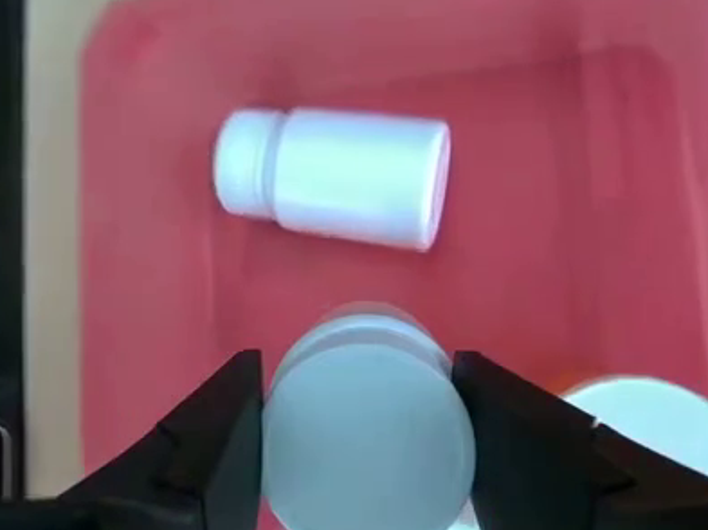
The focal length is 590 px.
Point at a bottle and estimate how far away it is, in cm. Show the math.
Location: (339, 173)
Edges: (320, 233), (339, 112)
Span in the image = √((339 − 320)² + (233 − 112)²) = 122 px
Real span ≈ 3.9 cm
Depth = focal length × real span ÷ span in the image = 590 × 3.9 ÷ 122 = 18.9 cm
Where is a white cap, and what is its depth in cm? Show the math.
Location: (247, 139)
Edges: (240, 213), (252, 108)
Span in the image = √((252 − 240)² + (213 − 108)²) = 106 px
Real span ≈ 3.5 cm
Depth = focal length × real span ÷ span in the image = 590 × 3.5 ÷ 106 = 19.5 cm
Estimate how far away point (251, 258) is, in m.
0.23
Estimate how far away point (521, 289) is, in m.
0.20
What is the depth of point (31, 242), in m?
0.26
